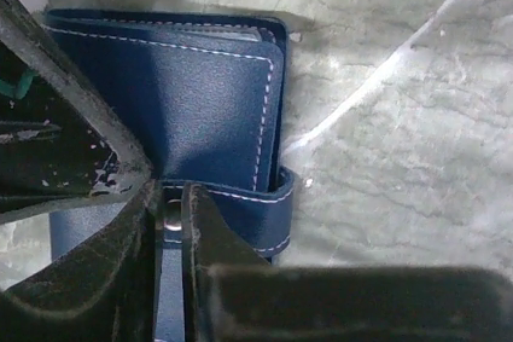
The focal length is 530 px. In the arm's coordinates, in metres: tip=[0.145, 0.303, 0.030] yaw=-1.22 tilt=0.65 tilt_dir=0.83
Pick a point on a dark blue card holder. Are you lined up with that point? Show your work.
Dark blue card holder: at (191, 103)
Going straight down, the gripper lands at: (181, 189)
Offset right in the picture: about 0.002 m
Offset up in the picture: about 0.026 m
Picture right, in the arm's axes = (cos(yaw), sin(yaw)) = (cos(-1.22), sin(-1.22)) = (0.344, -0.939)
Picture up, in the arm's axes = (-sin(yaw), cos(yaw)) = (0.939, 0.344)
Move = offset right * picture right + offset up * picture up = 0.002 * (0.344, -0.939) + 0.026 * (0.939, 0.344) = (0.025, 0.007) m
Target = tip + move = (0.145, 0.303) + (0.025, 0.007) = (0.170, 0.310) m
Length of the move = sqrt(0.025^2 + 0.007^2) = 0.026 m
Lined up (within 0.02 m)? 0.026 >= 0.02, so no
